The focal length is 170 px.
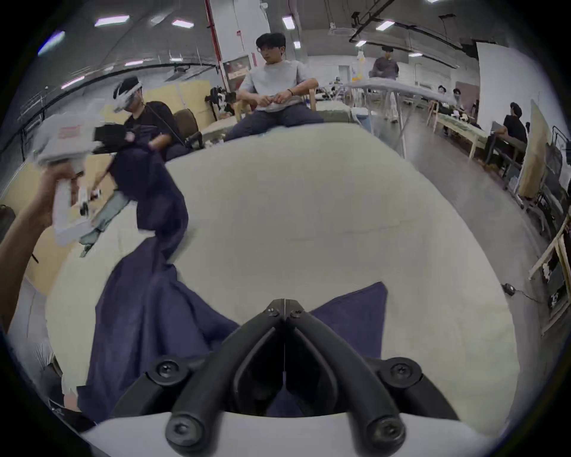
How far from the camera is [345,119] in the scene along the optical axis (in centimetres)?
126.4

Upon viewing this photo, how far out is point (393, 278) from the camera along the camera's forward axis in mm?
179

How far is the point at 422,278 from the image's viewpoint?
0.167m

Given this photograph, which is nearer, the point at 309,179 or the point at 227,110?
the point at 309,179

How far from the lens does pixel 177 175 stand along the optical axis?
1.922 feet

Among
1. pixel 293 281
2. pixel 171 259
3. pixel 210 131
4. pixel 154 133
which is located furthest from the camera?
pixel 210 131

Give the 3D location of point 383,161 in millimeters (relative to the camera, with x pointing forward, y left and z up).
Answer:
(384, -264, 183)

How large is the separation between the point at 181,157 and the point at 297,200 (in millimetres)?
886

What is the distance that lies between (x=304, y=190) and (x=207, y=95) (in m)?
3.470

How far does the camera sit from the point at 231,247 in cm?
26.0

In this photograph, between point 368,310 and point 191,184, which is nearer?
point 368,310

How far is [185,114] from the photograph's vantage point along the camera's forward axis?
1133 mm

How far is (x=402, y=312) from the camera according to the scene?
0.486 feet

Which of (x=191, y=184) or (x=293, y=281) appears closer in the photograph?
(x=293, y=281)

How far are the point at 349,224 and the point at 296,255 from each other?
0.327ft

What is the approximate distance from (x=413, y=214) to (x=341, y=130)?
21.64 inches

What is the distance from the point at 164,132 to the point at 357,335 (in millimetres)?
1497

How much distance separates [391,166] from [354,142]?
0.202 meters

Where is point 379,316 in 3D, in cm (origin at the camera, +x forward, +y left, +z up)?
(15.2, -10.4, -9.7)

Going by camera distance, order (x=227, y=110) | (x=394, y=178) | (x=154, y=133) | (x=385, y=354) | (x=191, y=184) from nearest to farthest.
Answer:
(x=385, y=354) → (x=394, y=178) → (x=191, y=184) → (x=154, y=133) → (x=227, y=110)

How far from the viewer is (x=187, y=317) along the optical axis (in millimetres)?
173

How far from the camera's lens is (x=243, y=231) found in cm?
28.3

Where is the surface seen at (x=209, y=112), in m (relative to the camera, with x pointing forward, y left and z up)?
(2.471, 1.417, 2.167)
